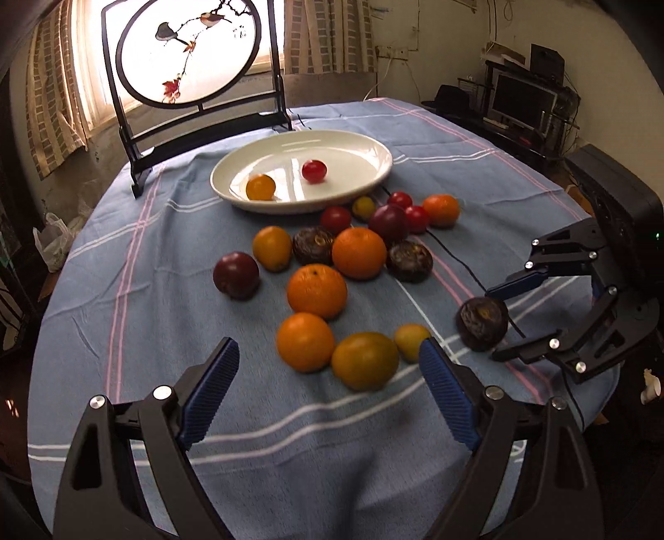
Which would a vertical shutter slit moving right-to-left across the frame expose last, the yellow-green plum seen at [365, 360] or the yellow cherry tomato seen at [260, 187]? Answer in JSON.
=> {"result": "the yellow cherry tomato"}
Is it accurate to tell a viewer of this photo that the yellow cherry tomato seen at [260, 187] sits on the left side of the yellow-green plum seen at [365, 360]? Answer in JSON.
=> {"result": "yes"}
